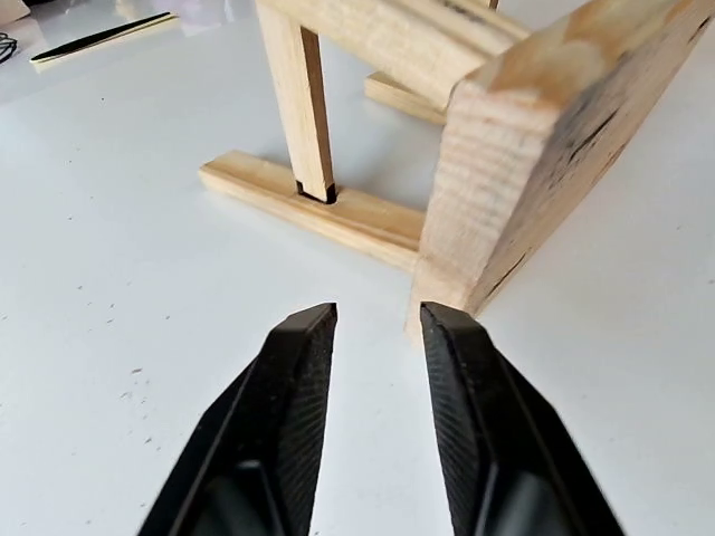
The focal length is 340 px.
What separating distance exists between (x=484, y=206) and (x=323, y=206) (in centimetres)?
15.5

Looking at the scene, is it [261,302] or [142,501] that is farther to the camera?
[261,302]

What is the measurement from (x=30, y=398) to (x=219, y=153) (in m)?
0.220

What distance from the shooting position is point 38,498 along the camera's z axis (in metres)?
0.149

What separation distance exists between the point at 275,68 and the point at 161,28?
1.658ft

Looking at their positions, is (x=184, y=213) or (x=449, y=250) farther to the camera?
(x=184, y=213)

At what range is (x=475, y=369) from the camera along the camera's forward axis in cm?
6.5

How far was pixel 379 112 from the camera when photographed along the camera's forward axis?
32.0cm

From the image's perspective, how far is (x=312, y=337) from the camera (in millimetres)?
74

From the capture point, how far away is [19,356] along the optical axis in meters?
0.192

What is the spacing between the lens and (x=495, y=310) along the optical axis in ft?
0.613

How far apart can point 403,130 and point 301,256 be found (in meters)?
0.162

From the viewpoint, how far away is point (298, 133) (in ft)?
0.657

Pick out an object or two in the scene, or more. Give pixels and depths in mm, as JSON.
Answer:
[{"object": "bottom leg", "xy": [314, 206], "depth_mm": 227}, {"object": "crossbar", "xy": [307, 94], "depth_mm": 180}]

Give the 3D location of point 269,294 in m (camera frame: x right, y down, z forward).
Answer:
(-0.060, 0.003, 0.204)

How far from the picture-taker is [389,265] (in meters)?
0.211

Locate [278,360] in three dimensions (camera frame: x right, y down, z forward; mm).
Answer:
(-18, 14, 68)
